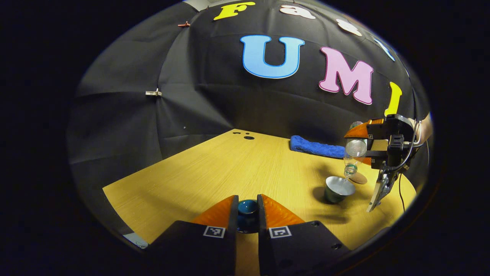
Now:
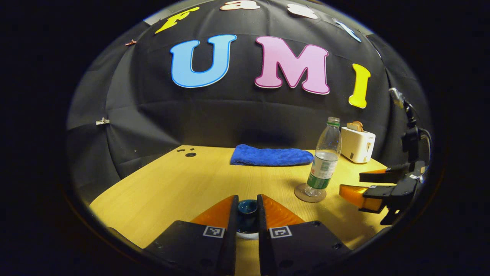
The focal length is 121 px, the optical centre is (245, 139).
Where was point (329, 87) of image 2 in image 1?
[371, 99]
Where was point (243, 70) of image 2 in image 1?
[309, 72]
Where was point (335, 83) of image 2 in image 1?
[375, 96]
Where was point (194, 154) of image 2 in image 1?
[252, 137]
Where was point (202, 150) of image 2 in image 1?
[257, 135]
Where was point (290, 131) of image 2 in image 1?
[338, 131]
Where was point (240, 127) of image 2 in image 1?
[299, 120]
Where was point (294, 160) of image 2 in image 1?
[341, 154]
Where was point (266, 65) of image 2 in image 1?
[328, 72]
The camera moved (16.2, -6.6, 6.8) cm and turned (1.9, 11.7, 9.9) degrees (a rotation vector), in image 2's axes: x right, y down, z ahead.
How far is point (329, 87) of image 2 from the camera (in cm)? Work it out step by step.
Same point in image 1: (371, 99)
Lens distortion: too large to triangulate
Depth ≈ 42.9 cm
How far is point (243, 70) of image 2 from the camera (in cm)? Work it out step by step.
Same point in image 1: (309, 72)
Lens distortion: too large to triangulate
Depth ≈ 44.7 cm
